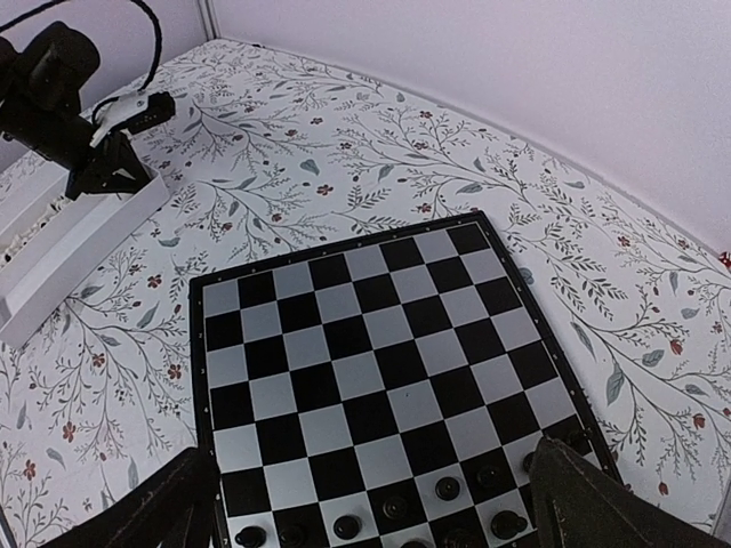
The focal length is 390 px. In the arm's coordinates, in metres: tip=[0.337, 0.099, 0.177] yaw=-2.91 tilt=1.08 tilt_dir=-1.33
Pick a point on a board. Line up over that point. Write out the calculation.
Board: pixel (371, 368)
Where the gripper would land: (377, 499)
Gap right in the picture ≈ -0.002 m
Gap up in the picture ≈ 0.093 m
Picture right, in the arm's axes = (cos(yaw), sin(yaw)) = (cos(-2.91), sin(-2.91)) = (-0.973, -0.230)
Picture up, in the arm's axes = (-sin(yaw), cos(yaw)) = (0.230, -0.973)
Move = gap right × picture right + gap up × picture up = -0.002 × (-0.973, -0.230) + 0.093 × (0.230, -0.973) = (0.023, -0.090) m
Goal = tip + move = (0.337, 0.099) + (0.023, -0.090) = (0.360, 0.009) m
Length of the move = √(0.023² + (-0.090)²) = 0.093 m
Lined up already (within 0.02 m)? 0.093 ≥ 0.02, so no
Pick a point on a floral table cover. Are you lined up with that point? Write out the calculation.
Floral table cover: pixel (288, 153)
Where the gripper would land: (377, 499)
Gap right in the picture ≈ -0.097 m
Gap up in the picture ≈ 0.370 m
Picture right, in the arm's axes = (cos(yaw), sin(yaw)) = (cos(-2.91), sin(-2.91)) = (-0.973, -0.230)
Picture up, in the arm's axes = (-sin(yaw), cos(yaw)) = (0.230, -0.973)
Move = gap right × picture right + gap up × picture up = -0.097 × (-0.973, -0.230) + 0.370 × (0.230, -0.973) = (0.179, -0.338) m
Goal = tip + move = (0.337, 0.099) + (0.179, -0.338) = (0.516, -0.239) m
Length of the move = √(0.179² + (-0.338)²) = 0.382 m
Lined up (within 0.02 m)? 0.382 ≥ 0.02, so no
